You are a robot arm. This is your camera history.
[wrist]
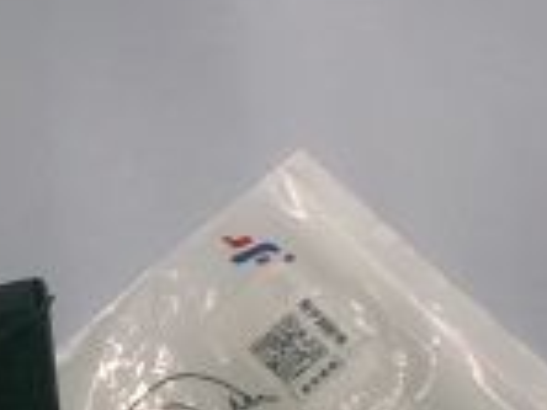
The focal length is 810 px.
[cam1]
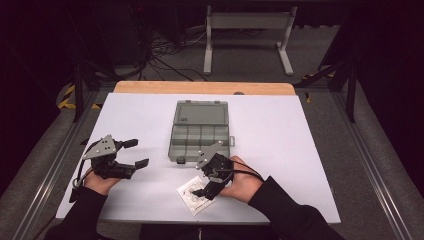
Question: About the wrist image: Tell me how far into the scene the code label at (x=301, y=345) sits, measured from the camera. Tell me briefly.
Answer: 154 millimetres from the camera.

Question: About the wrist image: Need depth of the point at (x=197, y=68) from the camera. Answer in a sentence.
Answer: Its depth is about 189 millimetres.

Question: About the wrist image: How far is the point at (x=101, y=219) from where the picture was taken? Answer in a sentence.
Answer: It's roughly 174 millimetres from the lens.

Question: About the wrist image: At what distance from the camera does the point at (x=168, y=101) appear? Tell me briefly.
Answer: Maybe 186 millimetres.

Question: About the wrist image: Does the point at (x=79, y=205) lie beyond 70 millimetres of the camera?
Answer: yes

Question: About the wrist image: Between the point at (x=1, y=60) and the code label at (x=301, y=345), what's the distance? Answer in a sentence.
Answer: I get 101 millimetres.

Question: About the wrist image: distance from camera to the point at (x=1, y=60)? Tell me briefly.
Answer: Roughly 195 millimetres from the viewpoint.

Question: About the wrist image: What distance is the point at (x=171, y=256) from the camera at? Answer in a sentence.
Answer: It's roughly 167 millimetres from the lens.

